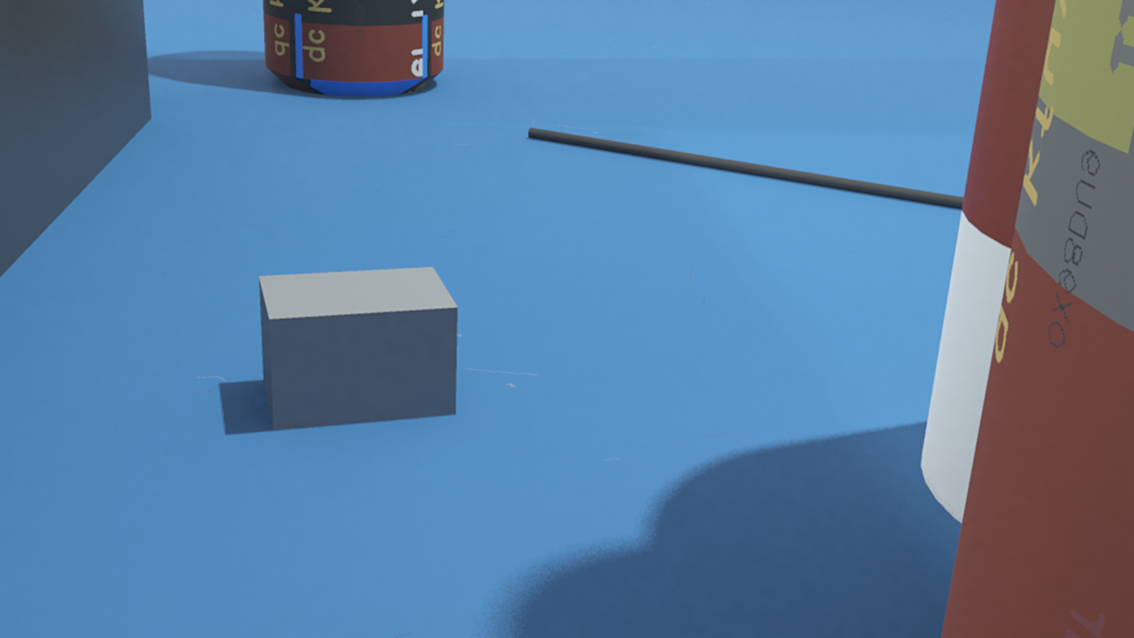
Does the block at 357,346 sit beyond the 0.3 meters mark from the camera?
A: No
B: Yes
A: No
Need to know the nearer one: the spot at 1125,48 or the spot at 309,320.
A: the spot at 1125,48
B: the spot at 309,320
A: the spot at 1125,48
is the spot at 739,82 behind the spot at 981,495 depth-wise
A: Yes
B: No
A: Yes
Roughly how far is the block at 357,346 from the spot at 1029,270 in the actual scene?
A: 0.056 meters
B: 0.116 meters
B: 0.116 meters
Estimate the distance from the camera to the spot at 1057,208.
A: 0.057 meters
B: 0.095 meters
B: 0.095 meters
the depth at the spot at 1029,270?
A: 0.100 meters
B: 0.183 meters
A: 0.100 meters
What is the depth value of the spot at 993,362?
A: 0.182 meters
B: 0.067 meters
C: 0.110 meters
C: 0.110 meters
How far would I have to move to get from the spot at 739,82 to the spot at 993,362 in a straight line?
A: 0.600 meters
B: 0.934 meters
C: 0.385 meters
C: 0.385 meters
